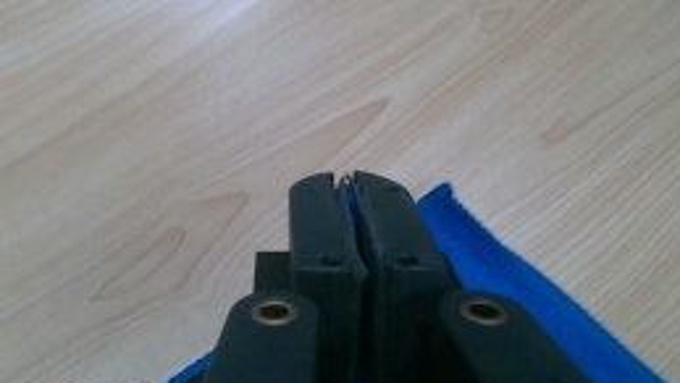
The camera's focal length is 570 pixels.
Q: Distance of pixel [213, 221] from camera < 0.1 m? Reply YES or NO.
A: NO.
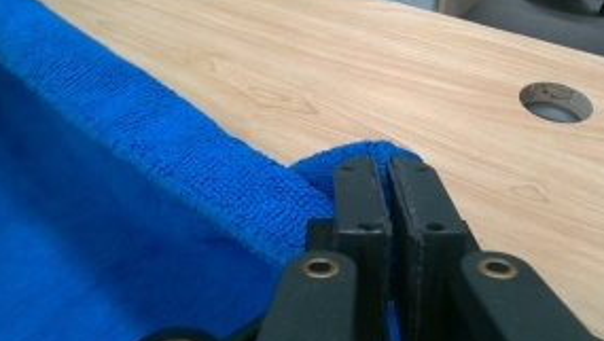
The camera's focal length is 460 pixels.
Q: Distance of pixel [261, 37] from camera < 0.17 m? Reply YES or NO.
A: NO.
